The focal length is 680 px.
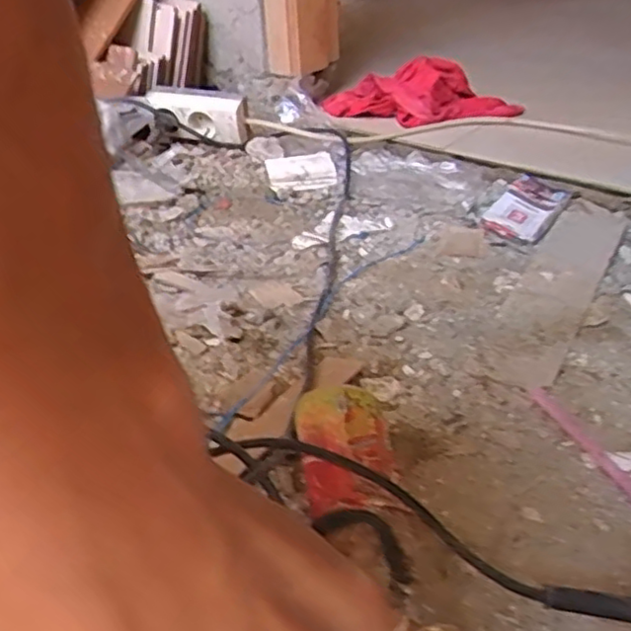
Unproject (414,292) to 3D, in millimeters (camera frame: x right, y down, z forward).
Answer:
(93, -21, 639)

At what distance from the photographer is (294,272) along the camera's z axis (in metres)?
0.682

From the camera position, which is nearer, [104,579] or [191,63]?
[104,579]

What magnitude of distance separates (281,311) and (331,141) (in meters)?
0.352

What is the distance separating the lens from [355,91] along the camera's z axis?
3.200 ft

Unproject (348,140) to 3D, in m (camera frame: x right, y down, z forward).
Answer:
(0.043, -0.230, 0.892)

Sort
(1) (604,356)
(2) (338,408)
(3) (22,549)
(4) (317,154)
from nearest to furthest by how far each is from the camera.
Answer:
1. (3) (22,549)
2. (2) (338,408)
3. (1) (604,356)
4. (4) (317,154)

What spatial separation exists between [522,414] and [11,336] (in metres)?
0.417

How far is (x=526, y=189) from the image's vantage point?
30.64 inches

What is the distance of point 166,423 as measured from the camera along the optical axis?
0.143 m

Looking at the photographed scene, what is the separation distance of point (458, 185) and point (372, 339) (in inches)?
12.76

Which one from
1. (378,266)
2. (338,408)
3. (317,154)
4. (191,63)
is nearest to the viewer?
(338,408)

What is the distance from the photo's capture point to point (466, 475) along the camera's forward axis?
1.498ft

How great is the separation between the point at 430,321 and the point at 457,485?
18.2 cm

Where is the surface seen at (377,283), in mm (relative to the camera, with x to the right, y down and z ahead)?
(60, -30, 653)

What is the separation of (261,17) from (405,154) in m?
0.290

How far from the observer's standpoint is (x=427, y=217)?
771 millimetres

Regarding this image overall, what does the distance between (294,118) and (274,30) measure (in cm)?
12.5

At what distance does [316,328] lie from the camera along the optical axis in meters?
0.590

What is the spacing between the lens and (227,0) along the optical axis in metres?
0.965

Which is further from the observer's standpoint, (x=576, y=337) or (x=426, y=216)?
(x=426, y=216)

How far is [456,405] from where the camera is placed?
19.95 inches
